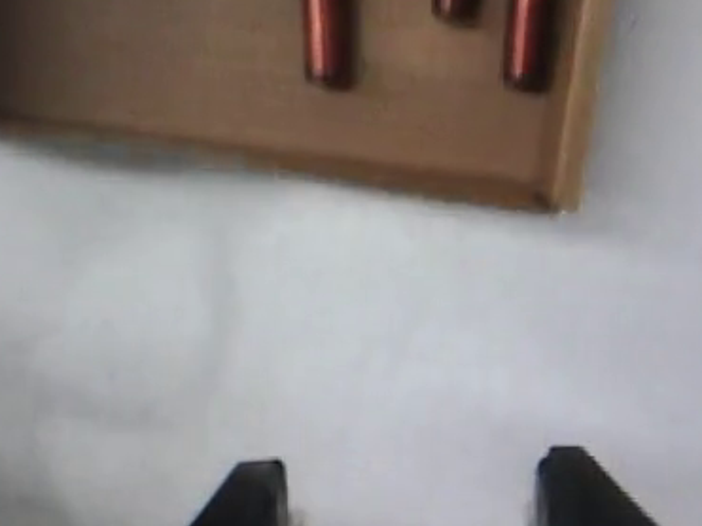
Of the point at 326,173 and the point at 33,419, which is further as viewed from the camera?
the point at 33,419

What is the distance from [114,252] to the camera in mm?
238

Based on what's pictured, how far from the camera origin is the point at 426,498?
234mm

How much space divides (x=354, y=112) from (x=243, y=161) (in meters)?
0.031

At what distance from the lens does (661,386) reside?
0.218 meters

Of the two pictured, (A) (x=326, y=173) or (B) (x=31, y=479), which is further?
(B) (x=31, y=479)

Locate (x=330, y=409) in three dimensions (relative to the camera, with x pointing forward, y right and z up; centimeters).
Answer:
(23.5, -0.5, -3.7)

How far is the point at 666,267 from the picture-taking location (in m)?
0.213

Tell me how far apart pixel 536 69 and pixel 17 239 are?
0.136 meters

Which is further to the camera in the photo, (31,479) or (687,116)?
(31,479)

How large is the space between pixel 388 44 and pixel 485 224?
1.90 inches

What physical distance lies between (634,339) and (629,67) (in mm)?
64

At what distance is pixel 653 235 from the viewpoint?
21.2 centimetres

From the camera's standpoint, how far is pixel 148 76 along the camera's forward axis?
0.751 feet

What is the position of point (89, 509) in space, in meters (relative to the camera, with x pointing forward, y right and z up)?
(0.252, -0.068, -0.065)

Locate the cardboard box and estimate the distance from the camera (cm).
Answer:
[76, 46], 23.1 cm

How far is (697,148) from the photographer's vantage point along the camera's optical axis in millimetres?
207

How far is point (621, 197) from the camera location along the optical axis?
21.2cm
